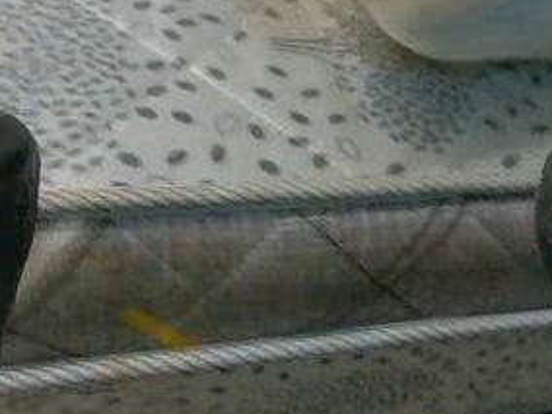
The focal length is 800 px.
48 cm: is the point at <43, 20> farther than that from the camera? No.
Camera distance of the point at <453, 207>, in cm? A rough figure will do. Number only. 32
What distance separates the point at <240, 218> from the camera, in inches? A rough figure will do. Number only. 11
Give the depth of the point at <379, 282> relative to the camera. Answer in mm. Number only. 318
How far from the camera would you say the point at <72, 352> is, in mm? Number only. 297
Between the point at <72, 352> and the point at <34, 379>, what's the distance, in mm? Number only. 17
